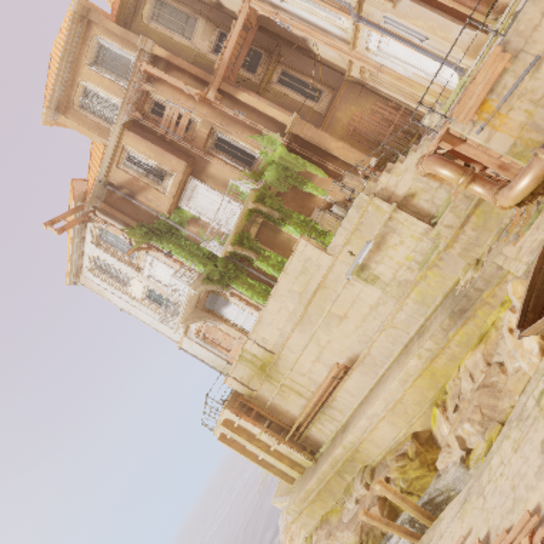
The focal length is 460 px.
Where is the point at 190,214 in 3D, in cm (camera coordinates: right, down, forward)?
(-442, -291, 2493)

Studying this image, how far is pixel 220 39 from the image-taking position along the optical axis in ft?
83.2

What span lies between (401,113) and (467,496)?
1748 centimetres

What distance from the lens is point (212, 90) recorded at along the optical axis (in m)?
22.9

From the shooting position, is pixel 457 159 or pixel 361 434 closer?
pixel 457 159

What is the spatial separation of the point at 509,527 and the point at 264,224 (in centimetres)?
1747

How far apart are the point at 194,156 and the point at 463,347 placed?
1607cm

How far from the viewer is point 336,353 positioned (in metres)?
19.2

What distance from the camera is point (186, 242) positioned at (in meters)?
25.1

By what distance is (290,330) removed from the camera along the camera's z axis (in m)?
19.6

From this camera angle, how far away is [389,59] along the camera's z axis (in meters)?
20.8

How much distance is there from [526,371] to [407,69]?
44.1 ft

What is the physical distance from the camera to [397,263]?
17424 mm

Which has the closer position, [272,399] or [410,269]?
[410,269]

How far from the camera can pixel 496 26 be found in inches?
661

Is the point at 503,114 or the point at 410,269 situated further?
the point at 410,269

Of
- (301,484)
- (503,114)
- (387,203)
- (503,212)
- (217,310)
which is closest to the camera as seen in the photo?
(503,114)

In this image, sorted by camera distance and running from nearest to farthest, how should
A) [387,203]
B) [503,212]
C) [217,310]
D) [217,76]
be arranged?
1. [503,212]
2. [387,203]
3. [217,76]
4. [217,310]

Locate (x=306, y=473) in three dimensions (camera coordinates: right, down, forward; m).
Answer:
(1.67, 9.80, 21.14)

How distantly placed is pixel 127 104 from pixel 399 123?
1352 centimetres

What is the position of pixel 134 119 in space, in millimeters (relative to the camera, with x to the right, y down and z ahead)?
(-7226, -7776, 24830)

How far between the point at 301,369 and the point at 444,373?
616 cm

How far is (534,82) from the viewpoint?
1236 centimetres
